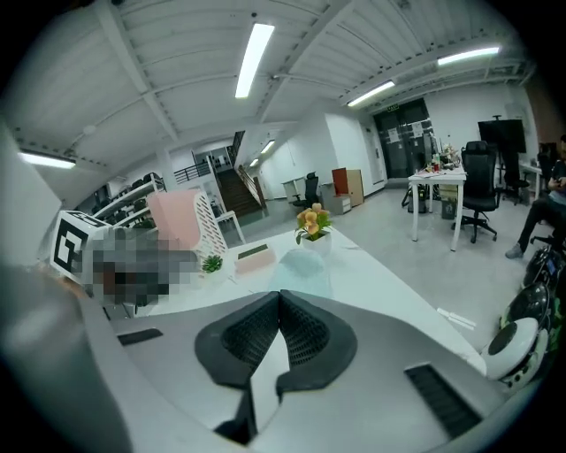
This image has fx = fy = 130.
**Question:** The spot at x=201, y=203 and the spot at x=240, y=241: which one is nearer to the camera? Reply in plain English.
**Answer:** For the spot at x=201, y=203 versus the spot at x=240, y=241, closer to the camera is the spot at x=201, y=203.

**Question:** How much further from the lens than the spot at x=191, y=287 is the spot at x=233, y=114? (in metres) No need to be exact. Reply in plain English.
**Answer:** Along the viewing axis, the spot at x=233, y=114 lies beyond the spot at x=191, y=287 by 2.1 m.

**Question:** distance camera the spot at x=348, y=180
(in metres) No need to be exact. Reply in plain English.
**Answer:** The depth of the spot at x=348, y=180 is 2.8 m.

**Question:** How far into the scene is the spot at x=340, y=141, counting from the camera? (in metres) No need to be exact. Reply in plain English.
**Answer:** The distance from the camera to the spot at x=340, y=141 is 2.8 m.

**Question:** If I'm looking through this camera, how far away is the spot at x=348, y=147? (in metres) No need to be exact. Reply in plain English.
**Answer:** From the lens, the spot at x=348, y=147 is about 3.0 m away.

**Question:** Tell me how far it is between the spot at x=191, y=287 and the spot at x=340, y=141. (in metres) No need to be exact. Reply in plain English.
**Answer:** The distance of the spot at x=191, y=287 from the spot at x=340, y=141 is about 3.8 m.

